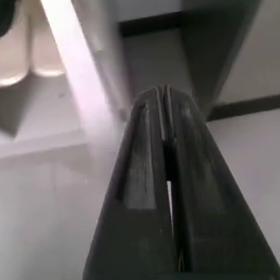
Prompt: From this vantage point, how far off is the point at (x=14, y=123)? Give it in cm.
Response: 79.3 centimeters.

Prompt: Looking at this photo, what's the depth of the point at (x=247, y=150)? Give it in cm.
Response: 96.7 centimeters.

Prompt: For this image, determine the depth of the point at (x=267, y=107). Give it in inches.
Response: 37.7 inches.

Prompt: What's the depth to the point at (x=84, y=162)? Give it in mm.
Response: 988 millimeters.

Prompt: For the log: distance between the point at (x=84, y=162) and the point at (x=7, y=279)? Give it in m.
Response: 0.363 meters.

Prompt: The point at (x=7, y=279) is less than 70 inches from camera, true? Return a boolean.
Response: True

